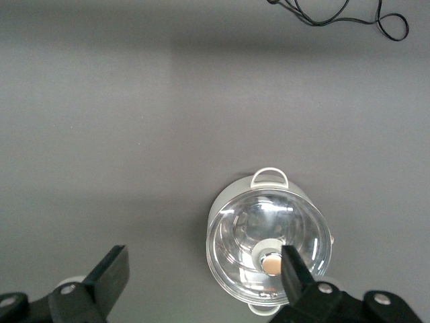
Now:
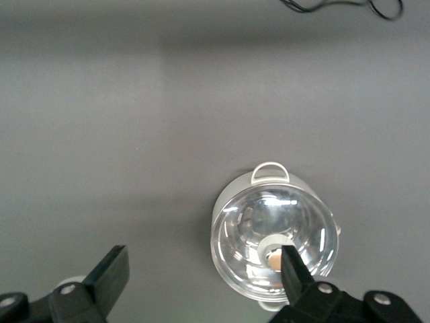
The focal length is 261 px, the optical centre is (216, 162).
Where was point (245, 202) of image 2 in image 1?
[242, 205]
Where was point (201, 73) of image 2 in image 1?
[209, 75]
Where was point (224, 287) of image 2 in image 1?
[216, 289]
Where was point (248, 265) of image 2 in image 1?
[240, 269]
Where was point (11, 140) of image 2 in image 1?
[12, 125]
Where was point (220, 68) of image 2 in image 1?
[228, 71]
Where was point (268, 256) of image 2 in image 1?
[262, 260]
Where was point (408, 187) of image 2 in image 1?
[401, 203]
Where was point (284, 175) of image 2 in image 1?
[283, 182]
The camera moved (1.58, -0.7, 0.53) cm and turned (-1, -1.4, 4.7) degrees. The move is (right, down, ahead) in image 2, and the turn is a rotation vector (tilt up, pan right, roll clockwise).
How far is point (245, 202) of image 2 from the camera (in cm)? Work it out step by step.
In image 1: (242, 205)
Lens distortion: small
Without the rotation = (242, 205) rotated by (1, 1.4, -4.7) degrees = (252, 198)
Parallax in x = 252 - 245 = 7 px, too small to triangulate
Estimated depth ≈ 57.5 cm
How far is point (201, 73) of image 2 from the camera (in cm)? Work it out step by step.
In image 1: (209, 75)
Lens distortion: small
Without the rotation = (209, 75) rotated by (1, 1.4, -4.7) degrees = (208, 71)
Parallax in x = 208 - 201 = 7 px, too small to triangulate
Estimated depth ≈ 57.5 cm
